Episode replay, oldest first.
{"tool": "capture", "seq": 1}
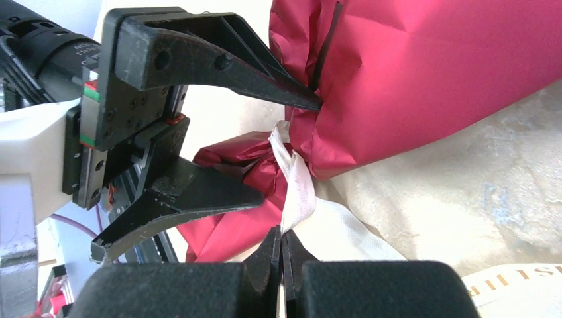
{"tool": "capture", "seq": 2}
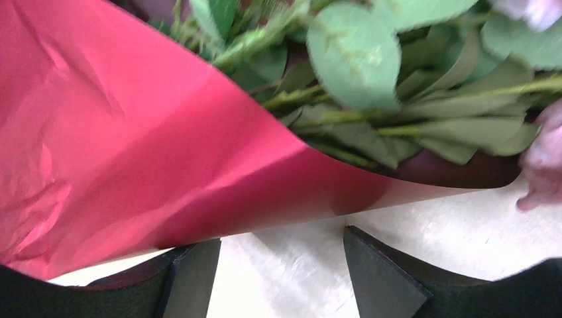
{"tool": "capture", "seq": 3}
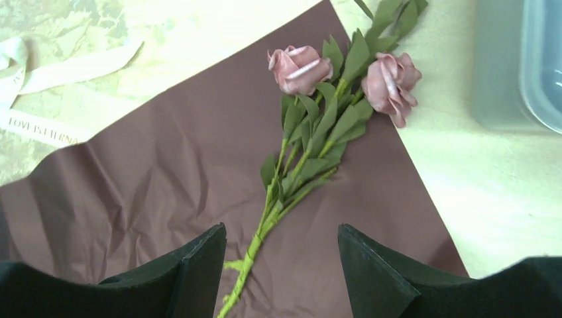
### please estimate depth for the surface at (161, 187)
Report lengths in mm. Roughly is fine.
280

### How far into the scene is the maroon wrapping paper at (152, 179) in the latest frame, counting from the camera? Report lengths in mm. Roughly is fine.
282

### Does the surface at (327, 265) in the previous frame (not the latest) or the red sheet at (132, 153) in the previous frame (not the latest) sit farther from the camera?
surface at (327, 265) in the previous frame (not the latest)

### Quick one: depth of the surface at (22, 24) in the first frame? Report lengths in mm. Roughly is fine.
148

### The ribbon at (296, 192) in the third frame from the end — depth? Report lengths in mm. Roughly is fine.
203

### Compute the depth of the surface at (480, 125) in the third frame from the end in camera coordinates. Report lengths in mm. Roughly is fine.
169

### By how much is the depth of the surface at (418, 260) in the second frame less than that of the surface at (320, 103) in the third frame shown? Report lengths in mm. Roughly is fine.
142

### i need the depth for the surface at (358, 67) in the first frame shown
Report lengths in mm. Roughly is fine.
145

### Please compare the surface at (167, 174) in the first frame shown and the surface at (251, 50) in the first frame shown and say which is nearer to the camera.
surface at (251, 50) in the first frame shown

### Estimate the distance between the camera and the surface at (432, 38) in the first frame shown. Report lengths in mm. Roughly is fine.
119

